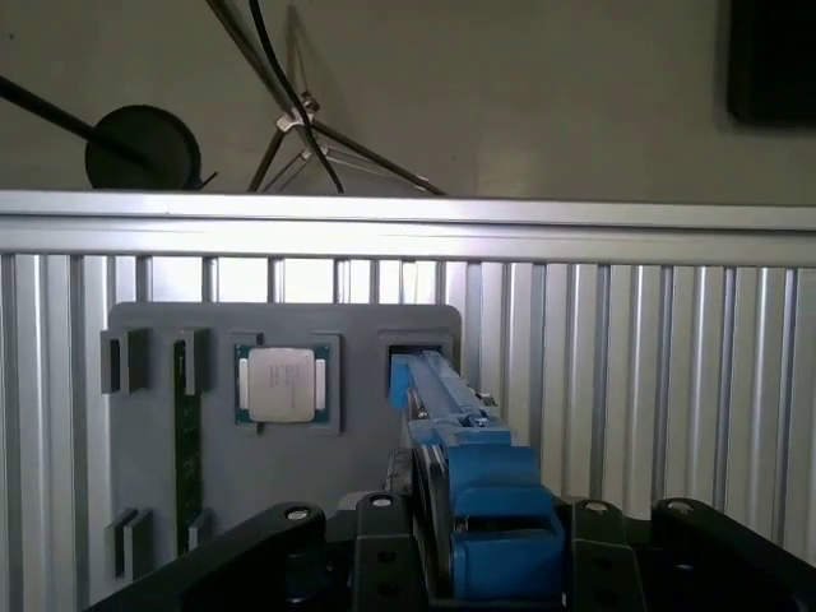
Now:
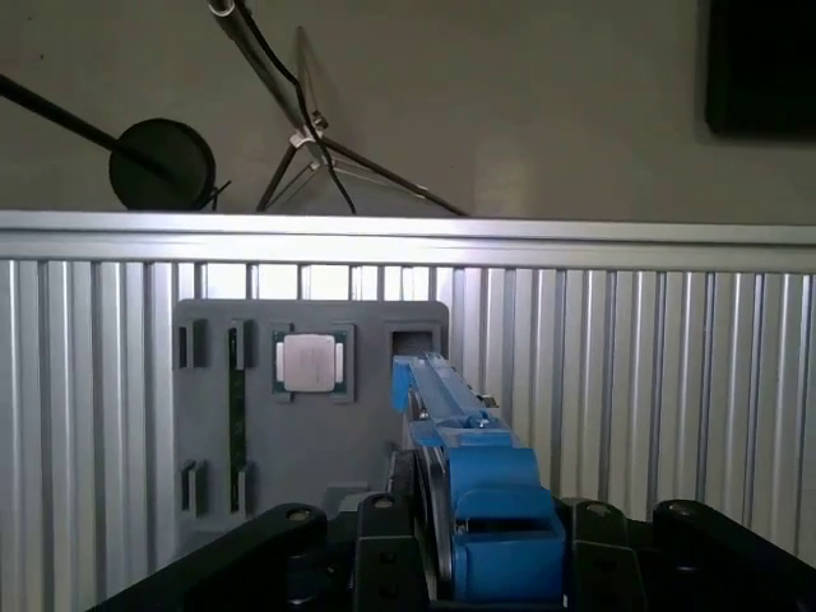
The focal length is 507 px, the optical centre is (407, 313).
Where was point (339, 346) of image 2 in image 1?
[321, 363]
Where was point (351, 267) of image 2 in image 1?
[336, 261]
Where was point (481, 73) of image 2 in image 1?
[485, 55]
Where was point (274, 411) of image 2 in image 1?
[238, 445]
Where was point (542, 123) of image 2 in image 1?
[551, 108]
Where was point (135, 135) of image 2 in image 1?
[114, 123]
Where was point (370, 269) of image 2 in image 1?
[361, 264]
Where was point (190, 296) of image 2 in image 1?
[131, 299]
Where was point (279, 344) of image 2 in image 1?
[243, 361]
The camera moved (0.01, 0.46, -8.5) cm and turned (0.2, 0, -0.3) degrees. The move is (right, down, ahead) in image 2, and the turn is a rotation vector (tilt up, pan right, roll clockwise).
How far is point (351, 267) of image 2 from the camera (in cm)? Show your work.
In image 1: (336, 261)
Lens distortion: small
Without the rotation = (336, 261) rotated by (-0.2, 0, 0.3) degrees = (336, 262)
Shift in x = 336 − 351 = -15 px
Pixels from centre = 336 − 407 = -71 px
Depth = (focal length × move right − pixels from centre × move ahead) ÷ shift = (507 × 0.01 − (-71) × (-8.5)) ÷ (-15) = (5.07 − 603.5) ÷ (-15) = -598.43 ÷ (-15) = 39.9 cm
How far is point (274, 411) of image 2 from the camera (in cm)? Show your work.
In image 1: (238, 445)
Lens distortion: small
Without the rotation = (238, 445) rotated by (-0.2, 0, 0.3) degrees = (237, 446)
Shift in x = 237 − 274 = -37 px
Pixels from centre = 237 − 407 = -170 px
Depth = (focal length × move right − pixels from centre × move ahead) ÷ shift = (507 × 0.01 − (-170) × (-8.5)) ÷ (-37) = (5.07 − 1445) ÷ (-37) = -1439.93 ÷ (-37) = 38.9 cm
